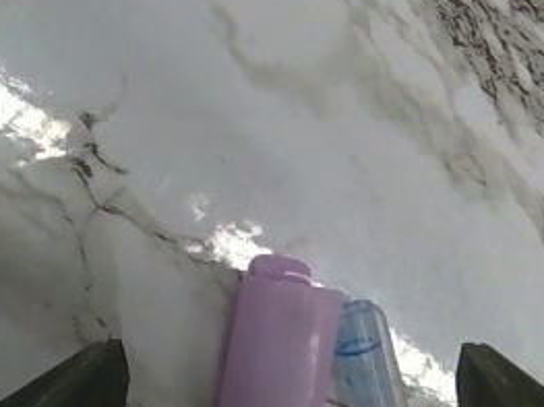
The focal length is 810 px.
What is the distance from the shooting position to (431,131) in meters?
0.209

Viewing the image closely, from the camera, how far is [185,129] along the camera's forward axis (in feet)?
0.609

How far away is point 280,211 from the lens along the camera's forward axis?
0.194 meters

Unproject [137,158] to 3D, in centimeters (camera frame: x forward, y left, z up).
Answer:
(18.2, 2.9, 1.0)

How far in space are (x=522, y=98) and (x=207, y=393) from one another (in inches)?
4.52

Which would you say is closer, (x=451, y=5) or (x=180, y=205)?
(x=180, y=205)

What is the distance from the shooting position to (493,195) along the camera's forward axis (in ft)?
0.708

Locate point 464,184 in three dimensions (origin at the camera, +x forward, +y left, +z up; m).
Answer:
(0.212, -0.051, 0.005)

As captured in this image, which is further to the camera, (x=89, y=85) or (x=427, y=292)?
(x=427, y=292)

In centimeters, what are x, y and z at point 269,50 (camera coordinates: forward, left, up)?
(19.3, 0.0, 3.5)

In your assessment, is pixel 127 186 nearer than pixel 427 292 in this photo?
Yes

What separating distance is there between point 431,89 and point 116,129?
81 mm

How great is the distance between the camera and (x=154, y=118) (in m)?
0.183

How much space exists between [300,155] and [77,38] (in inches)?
2.23

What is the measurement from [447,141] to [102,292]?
0.313 ft

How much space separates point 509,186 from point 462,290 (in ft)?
0.103

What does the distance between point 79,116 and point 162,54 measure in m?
0.023

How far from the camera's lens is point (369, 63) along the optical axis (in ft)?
0.662

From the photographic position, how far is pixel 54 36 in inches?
6.90

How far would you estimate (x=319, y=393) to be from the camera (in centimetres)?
18.1

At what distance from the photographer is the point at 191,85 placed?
186 mm
